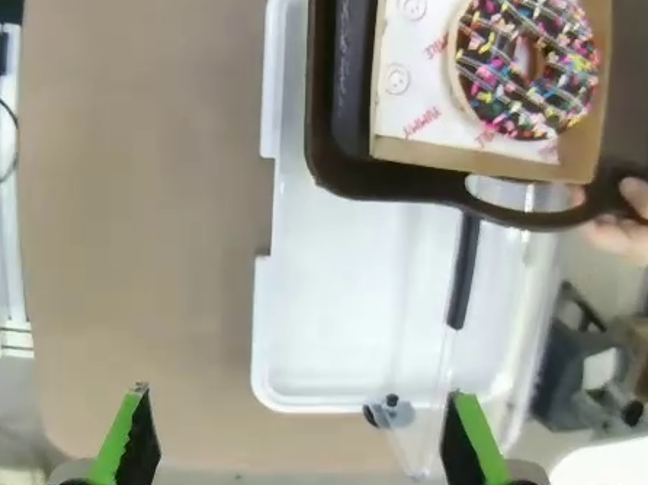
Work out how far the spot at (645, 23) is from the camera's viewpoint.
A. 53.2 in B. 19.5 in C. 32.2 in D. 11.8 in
D
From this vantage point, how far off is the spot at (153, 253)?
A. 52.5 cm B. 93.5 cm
A
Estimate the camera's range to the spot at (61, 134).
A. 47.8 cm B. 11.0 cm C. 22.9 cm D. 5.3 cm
A
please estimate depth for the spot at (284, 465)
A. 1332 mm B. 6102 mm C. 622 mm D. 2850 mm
C
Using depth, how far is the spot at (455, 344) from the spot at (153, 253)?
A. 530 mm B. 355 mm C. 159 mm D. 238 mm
B
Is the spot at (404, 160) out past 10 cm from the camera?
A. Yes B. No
A
